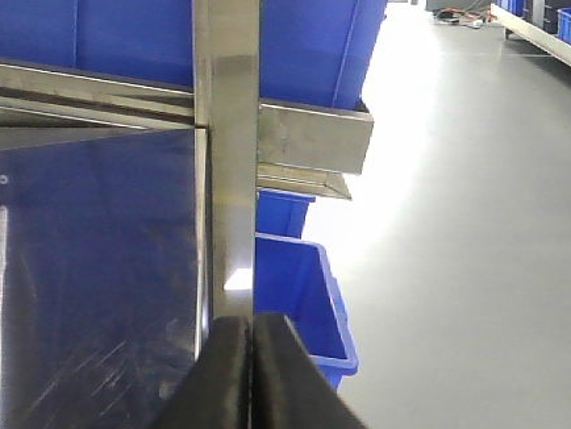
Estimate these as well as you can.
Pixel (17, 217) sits 47.3 cm from the camera.
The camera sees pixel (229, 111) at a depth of 64.4 cm.
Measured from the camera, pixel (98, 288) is 40.0 cm away.
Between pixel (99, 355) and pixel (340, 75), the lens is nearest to pixel (99, 355).
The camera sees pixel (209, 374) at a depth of 9.4 cm.
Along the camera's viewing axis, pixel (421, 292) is 181.0 cm out.
